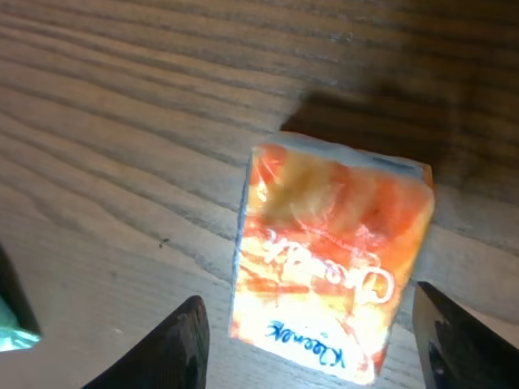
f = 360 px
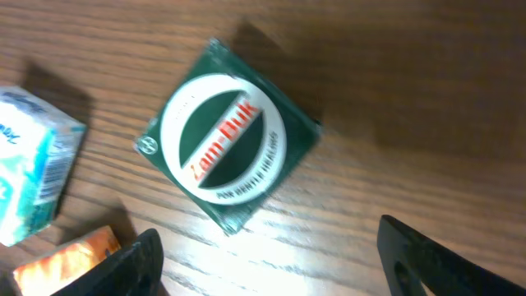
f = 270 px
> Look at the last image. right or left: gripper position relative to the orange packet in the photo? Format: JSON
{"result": "right"}
